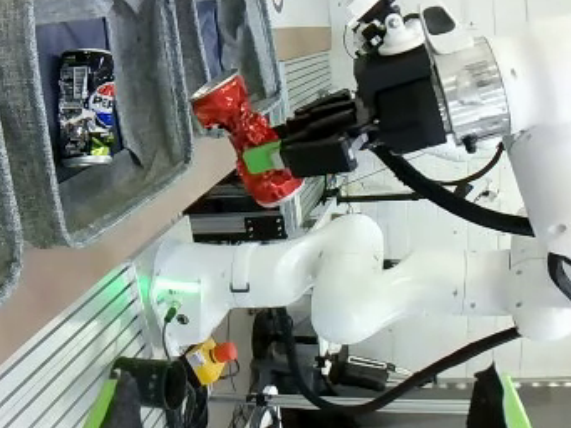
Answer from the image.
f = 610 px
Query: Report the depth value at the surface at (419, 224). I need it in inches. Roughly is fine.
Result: Roughly 159 in
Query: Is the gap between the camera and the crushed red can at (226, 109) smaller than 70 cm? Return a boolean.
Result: True
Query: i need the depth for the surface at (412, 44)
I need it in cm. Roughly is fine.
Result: Roughly 48 cm
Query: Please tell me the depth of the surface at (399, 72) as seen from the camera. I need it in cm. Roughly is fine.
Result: Roughly 47 cm
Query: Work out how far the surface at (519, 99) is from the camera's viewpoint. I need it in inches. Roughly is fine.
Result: Roughly 18 in
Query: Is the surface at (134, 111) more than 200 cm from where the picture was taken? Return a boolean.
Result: False
